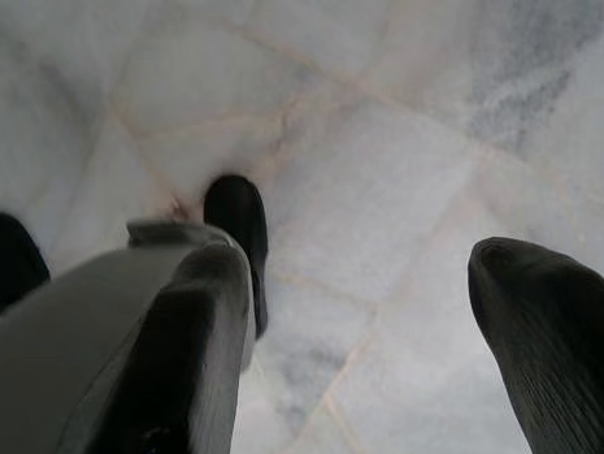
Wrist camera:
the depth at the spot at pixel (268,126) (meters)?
0.623
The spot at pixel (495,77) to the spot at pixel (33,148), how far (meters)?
0.556
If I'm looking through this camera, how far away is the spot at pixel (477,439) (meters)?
0.674
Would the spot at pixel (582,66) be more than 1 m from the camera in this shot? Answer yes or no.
No
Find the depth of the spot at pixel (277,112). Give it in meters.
0.621
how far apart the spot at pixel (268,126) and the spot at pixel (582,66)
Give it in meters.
0.383
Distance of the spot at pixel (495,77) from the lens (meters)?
0.622
